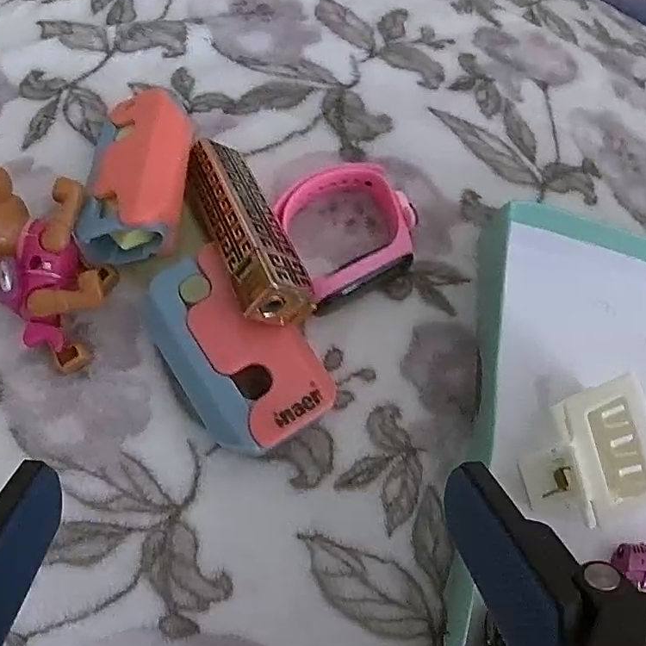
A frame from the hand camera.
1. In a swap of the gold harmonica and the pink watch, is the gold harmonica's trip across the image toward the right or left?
right
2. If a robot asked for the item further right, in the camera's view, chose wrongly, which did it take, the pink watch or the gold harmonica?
the gold harmonica
